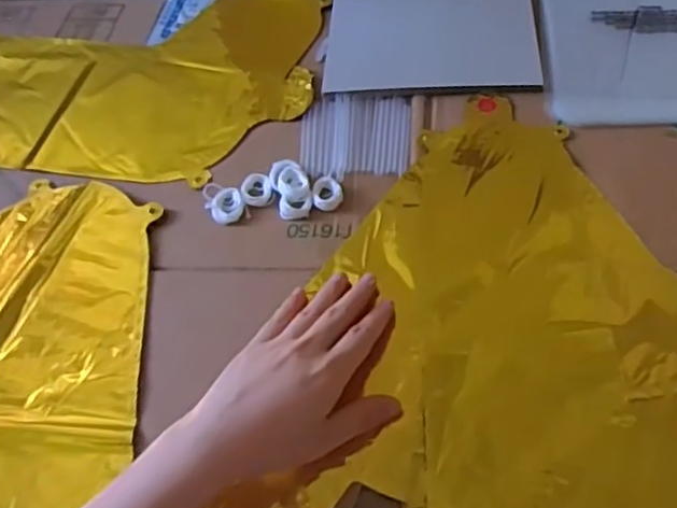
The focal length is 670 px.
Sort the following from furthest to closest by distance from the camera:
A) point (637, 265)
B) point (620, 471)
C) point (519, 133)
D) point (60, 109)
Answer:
point (60, 109) > point (519, 133) > point (637, 265) > point (620, 471)

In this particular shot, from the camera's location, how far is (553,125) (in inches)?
20.96

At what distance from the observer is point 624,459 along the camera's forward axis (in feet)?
1.326

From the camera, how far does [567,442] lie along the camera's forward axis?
413 millimetres

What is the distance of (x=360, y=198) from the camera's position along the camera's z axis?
0.528 meters

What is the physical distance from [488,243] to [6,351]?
0.344 meters

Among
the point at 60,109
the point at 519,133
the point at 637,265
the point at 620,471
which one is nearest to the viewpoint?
the point at 620,471

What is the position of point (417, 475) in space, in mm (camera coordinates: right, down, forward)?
(50, 132, 418)

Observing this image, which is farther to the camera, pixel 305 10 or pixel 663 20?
pixel 305 10

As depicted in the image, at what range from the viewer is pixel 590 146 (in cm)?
51.8

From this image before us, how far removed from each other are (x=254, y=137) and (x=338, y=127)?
7.3 cm

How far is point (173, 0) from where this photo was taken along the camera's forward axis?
691mm

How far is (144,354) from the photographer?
490 mm

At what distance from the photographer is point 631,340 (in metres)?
0.432

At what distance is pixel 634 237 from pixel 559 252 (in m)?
0.057

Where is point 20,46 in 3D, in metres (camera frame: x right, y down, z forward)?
(-0.308, -0.208, 0.687)

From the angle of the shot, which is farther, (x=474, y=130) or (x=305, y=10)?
(x=305, y=10)

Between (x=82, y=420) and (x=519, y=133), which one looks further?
(x=519, y=133)

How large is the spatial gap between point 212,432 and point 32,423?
6.11 inches

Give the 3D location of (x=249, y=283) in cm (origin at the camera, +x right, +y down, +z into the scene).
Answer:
(-6.2, 1.9, 50.2)

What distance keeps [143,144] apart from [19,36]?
226 mm

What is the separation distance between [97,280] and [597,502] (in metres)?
0.375

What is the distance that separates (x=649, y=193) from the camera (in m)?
0.485
